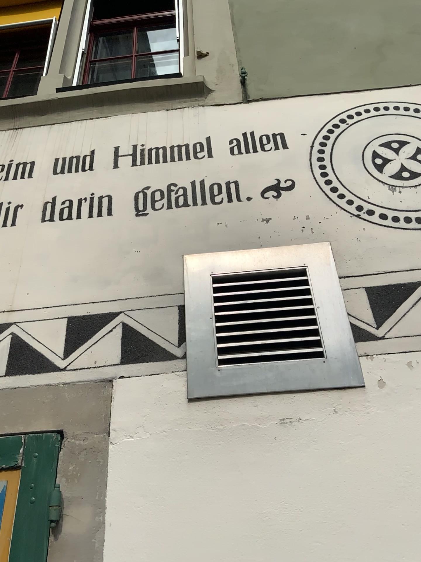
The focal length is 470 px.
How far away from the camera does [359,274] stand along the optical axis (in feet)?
5.52

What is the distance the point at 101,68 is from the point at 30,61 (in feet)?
1.77

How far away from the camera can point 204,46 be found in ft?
8.29

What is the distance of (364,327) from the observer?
1.58m

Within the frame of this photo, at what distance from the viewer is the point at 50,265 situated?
182 centimetres

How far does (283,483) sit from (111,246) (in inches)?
41.4

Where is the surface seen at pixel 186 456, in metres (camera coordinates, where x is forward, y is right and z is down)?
(1.40, -0.07, 0.54)

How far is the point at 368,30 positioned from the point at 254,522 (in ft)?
7.82

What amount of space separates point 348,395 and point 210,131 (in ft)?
4.31

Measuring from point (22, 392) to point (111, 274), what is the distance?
1.69ft

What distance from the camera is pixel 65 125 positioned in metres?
2.27

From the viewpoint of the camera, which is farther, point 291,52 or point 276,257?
point 291,52

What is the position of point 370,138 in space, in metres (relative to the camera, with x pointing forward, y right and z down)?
(2.04, 0.70, -0.60)

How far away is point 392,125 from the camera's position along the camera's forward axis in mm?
2070

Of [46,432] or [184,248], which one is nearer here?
[46,432]

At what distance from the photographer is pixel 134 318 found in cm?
166

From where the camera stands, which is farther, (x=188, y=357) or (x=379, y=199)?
(x=379, y=199)

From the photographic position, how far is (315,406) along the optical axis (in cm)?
145

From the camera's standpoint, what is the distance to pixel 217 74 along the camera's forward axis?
2377mm

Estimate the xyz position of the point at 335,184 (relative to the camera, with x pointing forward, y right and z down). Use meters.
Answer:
(1.92, 0.52, -0.37)

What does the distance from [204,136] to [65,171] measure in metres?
0.64

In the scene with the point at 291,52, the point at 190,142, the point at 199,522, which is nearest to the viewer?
the point at 199,522

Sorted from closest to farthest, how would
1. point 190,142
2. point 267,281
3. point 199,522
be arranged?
point 199,522 < point 267,281 < point 190,142
